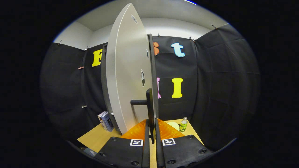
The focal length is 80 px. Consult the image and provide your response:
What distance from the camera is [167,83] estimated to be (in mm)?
952

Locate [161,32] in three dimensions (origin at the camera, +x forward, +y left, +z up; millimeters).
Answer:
(895, -167, 995)

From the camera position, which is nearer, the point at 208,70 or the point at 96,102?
the point at 208,70

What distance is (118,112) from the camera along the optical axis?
9.5cm

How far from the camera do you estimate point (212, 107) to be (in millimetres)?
670

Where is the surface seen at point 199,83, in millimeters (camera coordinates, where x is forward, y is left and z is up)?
(907, -660, 62)

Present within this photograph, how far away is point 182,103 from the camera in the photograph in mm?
968

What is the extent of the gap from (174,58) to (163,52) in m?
0.169

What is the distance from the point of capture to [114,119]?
1.778 ft

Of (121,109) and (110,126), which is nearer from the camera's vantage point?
(121,109)

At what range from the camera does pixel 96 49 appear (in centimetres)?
84.6

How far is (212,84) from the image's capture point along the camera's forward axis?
702 millimetres

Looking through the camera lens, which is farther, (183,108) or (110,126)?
(183,108)

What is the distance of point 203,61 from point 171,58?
453 mm

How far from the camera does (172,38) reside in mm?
883

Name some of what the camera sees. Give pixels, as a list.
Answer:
- wooden tabletop [98,137]
- cabinet door [126,77]

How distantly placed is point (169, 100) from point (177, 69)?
0.464 meters

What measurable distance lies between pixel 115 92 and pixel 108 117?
0.776m
